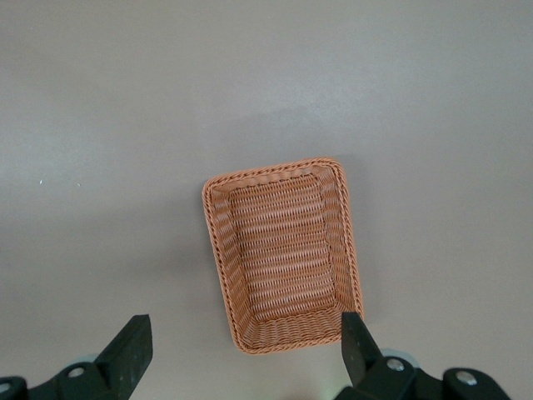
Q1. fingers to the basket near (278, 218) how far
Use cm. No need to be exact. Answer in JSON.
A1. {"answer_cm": 45}

